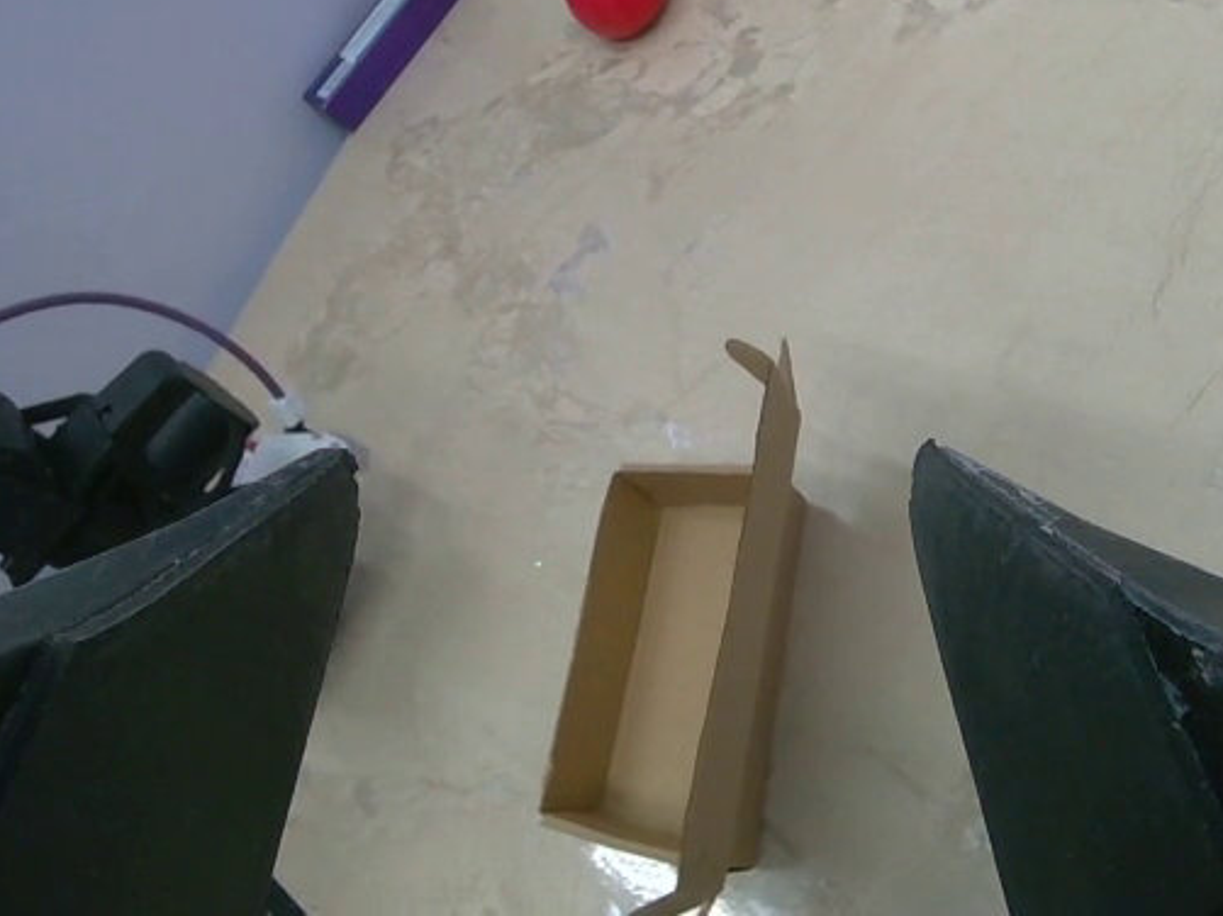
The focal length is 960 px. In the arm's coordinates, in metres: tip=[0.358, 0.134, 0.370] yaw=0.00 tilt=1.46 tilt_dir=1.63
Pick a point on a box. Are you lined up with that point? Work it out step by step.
Box: at (659, 763)
Spot straight below the gripper: (1030, 776)
Error right in the picture ≈ -0.180 m
Error up in the picture ≈ 0.019 m
Picture right, in the arm's axes = (cos(yaw), sin(yaw)) = (cos(0.00), sin(0.00)) = (1.000, 0.000)
Picture up, in the arm's axes = (-sin(yaw), cos(yaw)) = (0.000, 1.000)
Move = error right × picture right + error up × picture up = -0.180 × (1.000, 0.000) + 0.019 × (0.000, 1.000) = (-0.180, 0.019) m
New position = tip + move = (0.358, 0.134) + (-0.180, 0.019) = (0.178, 0.153) m
Distance to move = √((-0.180)² + 0.019²) = 0.181 m
Lined up (within 0.02 m)? 0.181 ≥ 0.02, so no
